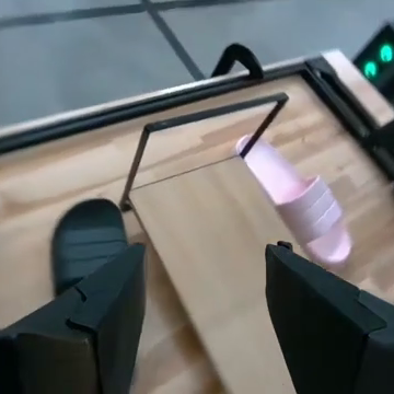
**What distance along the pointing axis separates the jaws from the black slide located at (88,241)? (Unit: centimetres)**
28.4

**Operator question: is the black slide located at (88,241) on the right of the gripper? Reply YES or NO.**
NO.

